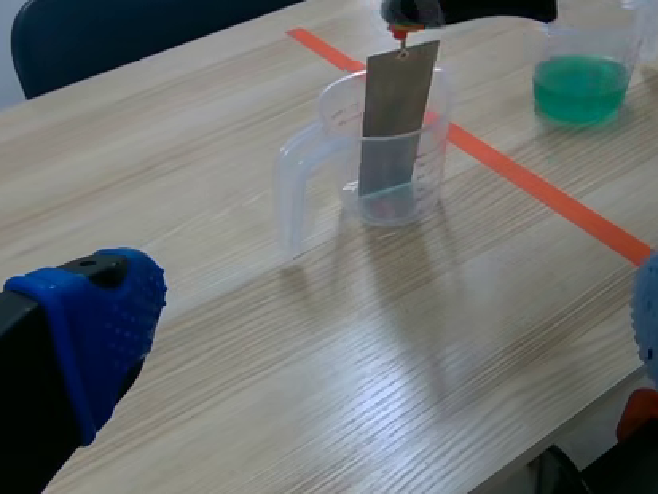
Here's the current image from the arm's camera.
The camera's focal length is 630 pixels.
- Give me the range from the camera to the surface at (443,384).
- 34.7 centimetres
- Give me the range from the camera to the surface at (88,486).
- 33.1 centimetres
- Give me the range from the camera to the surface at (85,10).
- 70.6 centimetres
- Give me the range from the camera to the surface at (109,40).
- 71.7 centimetres
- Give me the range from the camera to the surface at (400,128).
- 39.0 centimetres
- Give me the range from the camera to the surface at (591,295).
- 37.9 centimetres
